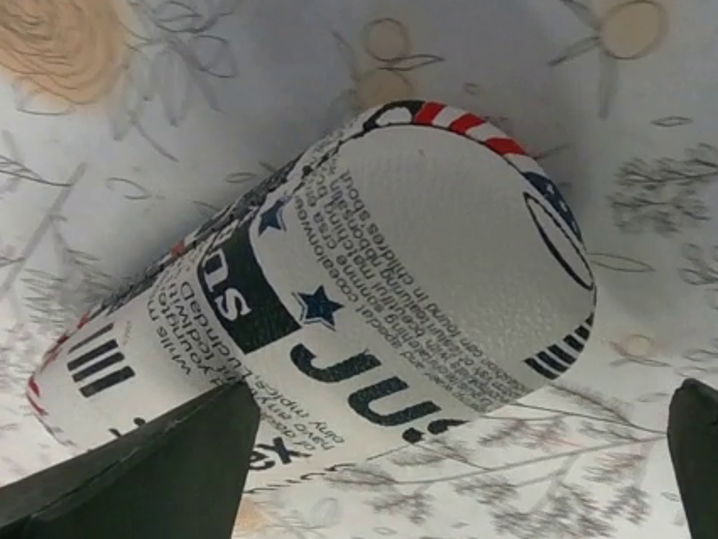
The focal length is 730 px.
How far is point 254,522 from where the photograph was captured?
0.873 feet

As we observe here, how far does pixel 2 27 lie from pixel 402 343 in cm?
11.3

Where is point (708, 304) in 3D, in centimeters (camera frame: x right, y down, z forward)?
(7.2, 0.7, 14.1)

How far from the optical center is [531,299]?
12.2 centimetres

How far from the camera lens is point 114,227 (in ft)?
0.642

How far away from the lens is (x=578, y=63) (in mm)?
124

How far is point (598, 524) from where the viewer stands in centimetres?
19.6

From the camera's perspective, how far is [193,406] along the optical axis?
0.129 meters

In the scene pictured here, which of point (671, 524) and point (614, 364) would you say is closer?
point (614, 364)

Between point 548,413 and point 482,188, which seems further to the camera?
point 548,413

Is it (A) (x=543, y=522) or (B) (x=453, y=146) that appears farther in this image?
(A) (x=543, y=522)

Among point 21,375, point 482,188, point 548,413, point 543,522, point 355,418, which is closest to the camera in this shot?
point 482,188

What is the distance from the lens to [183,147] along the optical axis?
0.170 meters

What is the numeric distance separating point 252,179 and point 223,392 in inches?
2.04

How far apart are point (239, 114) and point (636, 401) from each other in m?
0.110

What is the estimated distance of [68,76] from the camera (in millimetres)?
171

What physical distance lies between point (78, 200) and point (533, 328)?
4.90 inches

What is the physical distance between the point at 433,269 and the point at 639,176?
0.044 metres

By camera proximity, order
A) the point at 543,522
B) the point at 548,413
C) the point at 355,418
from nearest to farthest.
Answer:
1. the point at 355,418
2. the point at 548,413
3. the point at 543,522

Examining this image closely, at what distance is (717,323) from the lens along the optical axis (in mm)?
143

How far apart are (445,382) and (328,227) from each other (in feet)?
0.114

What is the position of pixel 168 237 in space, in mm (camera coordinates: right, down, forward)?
(-46, -8, 190)

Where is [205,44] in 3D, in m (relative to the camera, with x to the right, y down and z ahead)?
(-0.030, -0.044, 0.152)
